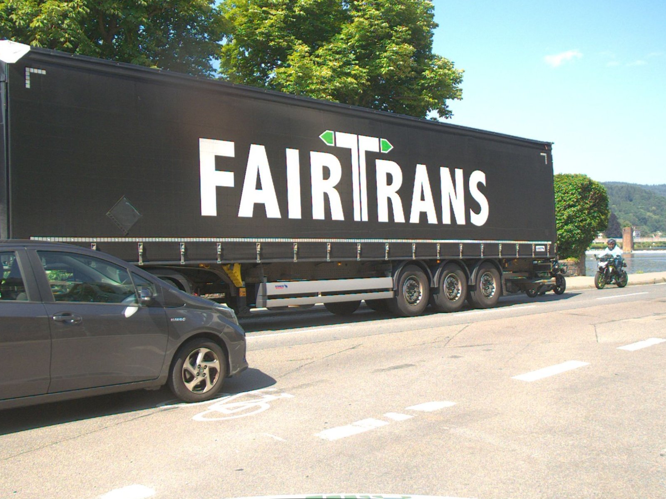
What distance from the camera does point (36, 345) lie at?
536cm

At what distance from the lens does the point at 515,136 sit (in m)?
16.7

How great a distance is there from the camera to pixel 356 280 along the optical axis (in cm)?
1301

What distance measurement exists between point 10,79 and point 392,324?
23.9 ft

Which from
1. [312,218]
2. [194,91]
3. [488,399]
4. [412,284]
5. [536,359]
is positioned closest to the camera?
[488,399]

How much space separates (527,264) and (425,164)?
514 centimetres

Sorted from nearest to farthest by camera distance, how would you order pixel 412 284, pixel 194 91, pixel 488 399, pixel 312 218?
pixel 488 399, pixel 194 91, pixel 312 218, pixel 412 284

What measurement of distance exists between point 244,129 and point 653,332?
24.5 feet

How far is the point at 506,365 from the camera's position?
821cm

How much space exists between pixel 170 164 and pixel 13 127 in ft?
7.54

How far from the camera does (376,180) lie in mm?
13376

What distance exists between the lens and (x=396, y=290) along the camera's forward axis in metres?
13.8

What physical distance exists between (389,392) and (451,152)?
8978 mm

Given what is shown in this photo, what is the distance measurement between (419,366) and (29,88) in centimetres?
622

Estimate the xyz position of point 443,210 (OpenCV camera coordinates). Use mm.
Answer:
(2411, -817, 14673)

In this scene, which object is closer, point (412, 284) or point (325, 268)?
point (325, 268)

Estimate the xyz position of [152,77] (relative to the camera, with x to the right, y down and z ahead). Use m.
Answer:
(-2.75, -2.49, 10.15)

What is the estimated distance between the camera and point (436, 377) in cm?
764

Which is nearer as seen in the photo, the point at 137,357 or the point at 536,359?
the point at 137,357

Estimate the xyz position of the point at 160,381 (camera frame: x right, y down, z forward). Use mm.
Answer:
(-1567, 1148, 6095)

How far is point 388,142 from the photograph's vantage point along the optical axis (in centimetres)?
1363

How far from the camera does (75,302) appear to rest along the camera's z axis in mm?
5683

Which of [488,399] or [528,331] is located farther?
[528,331]
